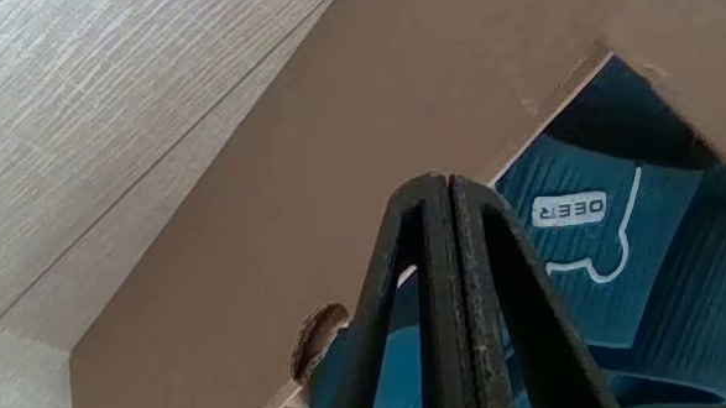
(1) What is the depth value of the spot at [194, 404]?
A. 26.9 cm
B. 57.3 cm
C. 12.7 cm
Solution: A
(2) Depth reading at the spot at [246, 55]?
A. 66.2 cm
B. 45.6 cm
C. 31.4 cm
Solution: C
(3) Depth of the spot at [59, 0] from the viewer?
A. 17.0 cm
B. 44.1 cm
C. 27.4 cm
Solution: C
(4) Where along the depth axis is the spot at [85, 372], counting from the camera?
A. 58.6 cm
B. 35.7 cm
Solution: B
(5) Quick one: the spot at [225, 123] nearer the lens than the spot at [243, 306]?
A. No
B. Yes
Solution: A
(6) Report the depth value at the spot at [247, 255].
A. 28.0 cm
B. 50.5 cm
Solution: A
